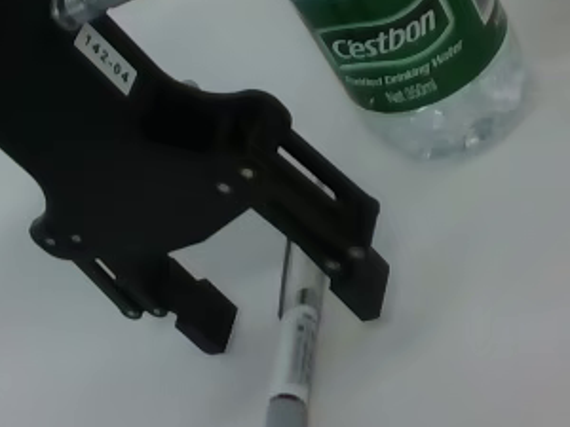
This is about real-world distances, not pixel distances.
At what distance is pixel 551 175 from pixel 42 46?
0.17 meters

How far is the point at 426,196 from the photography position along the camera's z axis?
15.48 inches

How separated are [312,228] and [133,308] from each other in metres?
0.08

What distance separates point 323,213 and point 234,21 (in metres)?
0.22

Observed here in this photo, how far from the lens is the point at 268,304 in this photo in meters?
0.40

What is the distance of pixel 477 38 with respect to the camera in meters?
0.37

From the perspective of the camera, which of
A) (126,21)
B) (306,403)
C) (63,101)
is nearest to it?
(63,101)

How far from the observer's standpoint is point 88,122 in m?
0.30

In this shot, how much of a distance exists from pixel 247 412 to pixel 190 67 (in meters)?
0.20

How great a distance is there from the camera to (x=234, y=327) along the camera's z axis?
0.40 metres

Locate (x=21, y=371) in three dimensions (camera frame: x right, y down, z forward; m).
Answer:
(-0.100, 0.060, 0.436)

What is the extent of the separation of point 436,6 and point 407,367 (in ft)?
0.36

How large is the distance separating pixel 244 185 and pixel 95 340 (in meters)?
0.14

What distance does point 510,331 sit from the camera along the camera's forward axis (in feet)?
1.12

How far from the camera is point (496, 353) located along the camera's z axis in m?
0.34

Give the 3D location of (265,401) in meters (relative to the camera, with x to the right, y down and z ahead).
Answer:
(-0.006, 0.060, 0.368)

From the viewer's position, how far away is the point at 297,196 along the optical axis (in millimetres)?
319

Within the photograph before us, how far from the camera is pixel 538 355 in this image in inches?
13.03

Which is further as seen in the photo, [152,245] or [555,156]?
[555,156]

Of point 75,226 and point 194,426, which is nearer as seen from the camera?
point 75,226

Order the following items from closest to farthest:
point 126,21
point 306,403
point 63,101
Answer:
point 63,101, point 306,403, point 126,21

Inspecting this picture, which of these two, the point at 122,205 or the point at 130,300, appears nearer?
the point at 122,205

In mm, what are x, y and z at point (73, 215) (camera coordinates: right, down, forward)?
(-59, 1, 320)
